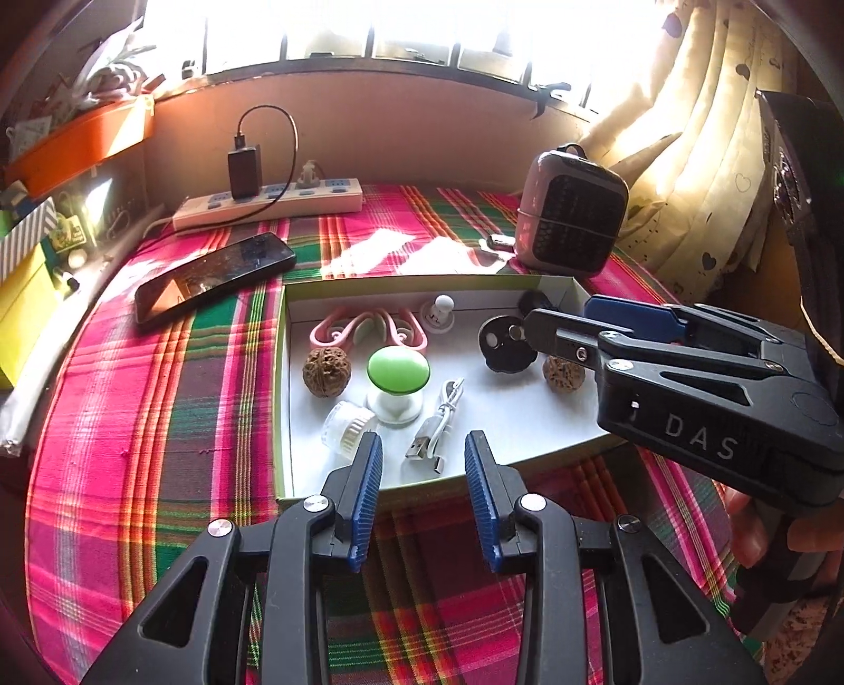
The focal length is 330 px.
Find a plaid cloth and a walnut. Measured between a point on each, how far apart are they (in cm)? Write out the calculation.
Plaid cloth: pixel (156, 436), depth ≈ 14.7 cm
Walnut: pixel (326, 372), depth ≈ 17.3 cm
Difference across the image ≈ 11.8 cm
Depth difference = 17.3 - 14.7 = 2.6 cm
Straight-line distance = sqrt(difference across the image^2 + depth difference^2) = sqrt(11.8^2 + 2.6^2) = 12.1 cm
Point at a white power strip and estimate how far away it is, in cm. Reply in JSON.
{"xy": [335, 196], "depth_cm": 35.2}
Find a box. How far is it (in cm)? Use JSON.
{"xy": [537, 429], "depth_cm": 19.2}
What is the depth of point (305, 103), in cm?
36.6
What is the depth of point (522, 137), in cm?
46.9
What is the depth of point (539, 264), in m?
0.319
